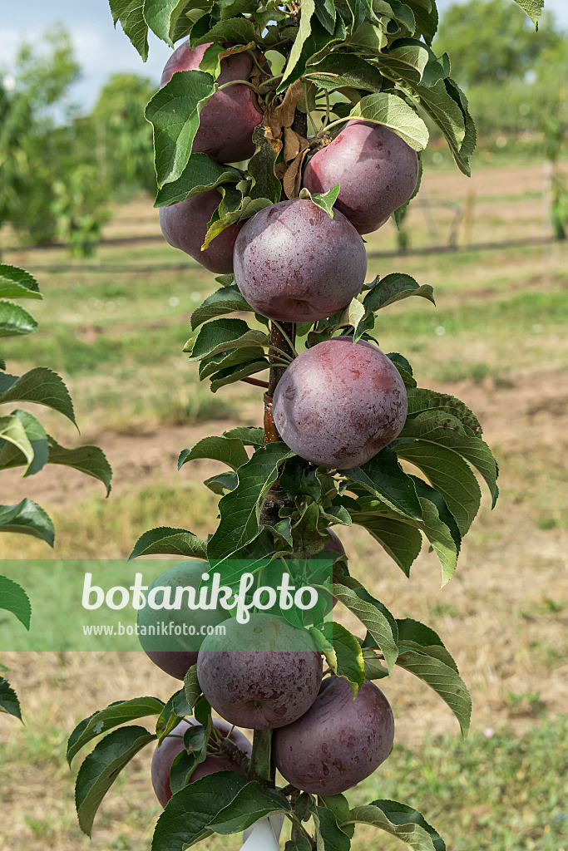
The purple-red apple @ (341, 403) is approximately 79 millimeters in width.
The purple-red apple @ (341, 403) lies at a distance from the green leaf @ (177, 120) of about 191 millimeters.
